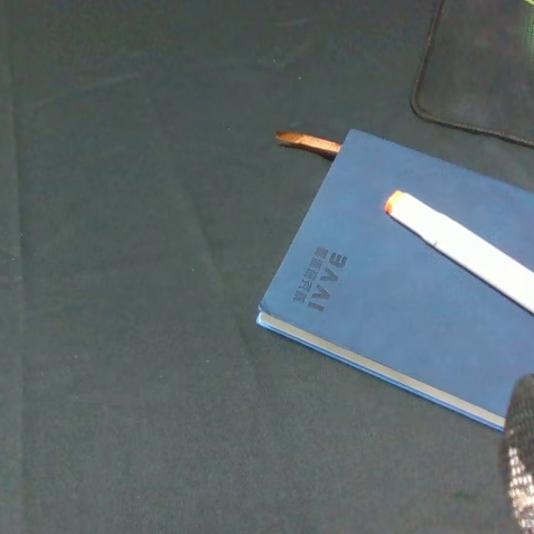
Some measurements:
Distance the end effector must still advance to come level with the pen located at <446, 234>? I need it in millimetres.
about 263 millimetres
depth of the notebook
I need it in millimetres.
about 382 millimetres
